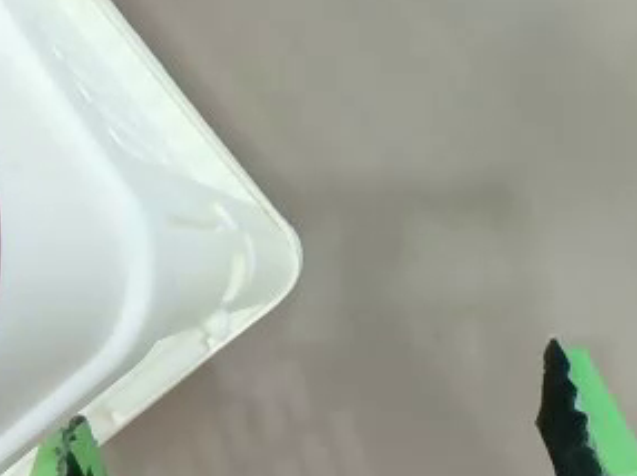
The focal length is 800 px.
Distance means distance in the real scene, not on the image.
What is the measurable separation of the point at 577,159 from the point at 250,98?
0.106m

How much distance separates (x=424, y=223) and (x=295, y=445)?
0.267 ft

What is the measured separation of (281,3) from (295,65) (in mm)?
22

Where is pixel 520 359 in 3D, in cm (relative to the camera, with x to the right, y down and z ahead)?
(6.2, 3.8, 24.2)

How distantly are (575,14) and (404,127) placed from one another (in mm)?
68

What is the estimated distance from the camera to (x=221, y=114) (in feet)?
0.836

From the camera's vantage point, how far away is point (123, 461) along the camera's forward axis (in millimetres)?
255

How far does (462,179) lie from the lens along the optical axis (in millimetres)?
247

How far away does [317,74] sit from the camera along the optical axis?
0.828ft

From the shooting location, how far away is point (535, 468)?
240mm

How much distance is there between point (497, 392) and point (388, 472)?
43 mm

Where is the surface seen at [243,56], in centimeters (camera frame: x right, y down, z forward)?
(-2.5, -5.9, 25.5)

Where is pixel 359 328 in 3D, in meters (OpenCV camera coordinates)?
(0.013, 0.028, 0.248)

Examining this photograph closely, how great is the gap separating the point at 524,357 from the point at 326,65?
4.39 inches

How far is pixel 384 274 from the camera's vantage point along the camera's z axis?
0.814 feet

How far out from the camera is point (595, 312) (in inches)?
9.47

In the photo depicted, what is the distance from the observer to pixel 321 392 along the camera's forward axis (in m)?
0.249

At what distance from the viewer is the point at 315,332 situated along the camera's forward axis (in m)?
0.250
